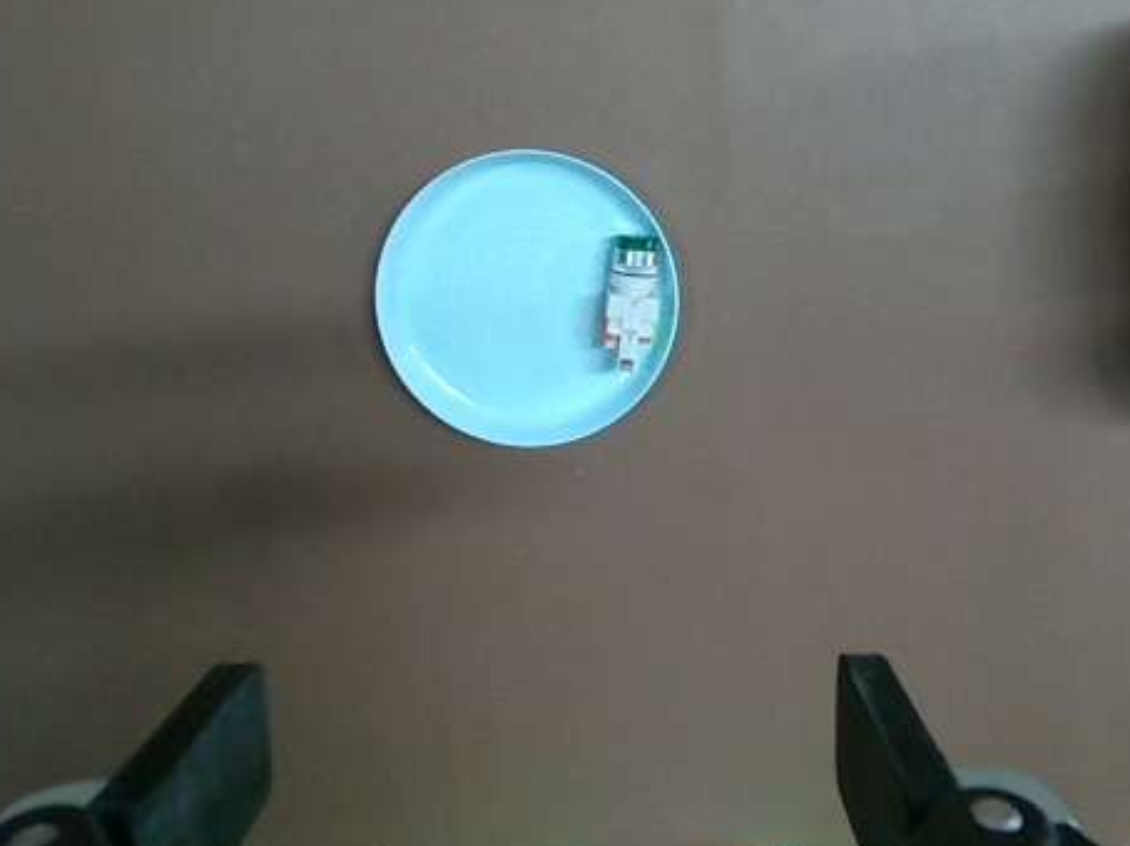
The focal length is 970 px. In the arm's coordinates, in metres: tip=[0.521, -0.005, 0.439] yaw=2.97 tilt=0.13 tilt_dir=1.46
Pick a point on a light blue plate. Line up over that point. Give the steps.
Light blue plate: at (496, 255)
Going straight down, the gripper lands at: (594, 262)
Error right in the picture ≈ -0.060 m
Error up in the picture ≈ 0.006 m
Picture right, in the arm's axes = (cos(yaw), sin(yaw)) = (cos(2.97), sin(2.97)) = (-0.985, 0.171)
Picture up, in the arm's axes = (-sin(yaw), cos(yaw)) = (-0.171, -0.985)
Move = error right × picture right + error up × picture up = -0.060 × (-0.985, 0.171) + 0.006 × (-0.171, -0.985) = (0.058, -0.016) m
Target = tip + move = (0.521, -0.005) + (0.058, -0.016) = (0.579, -0.021) m
Length of the move = √(0.058² + (-0.016)²) = 0.060 m
Lined up already (within 0.02 m)? 0.060 ≥ 0.02, so no
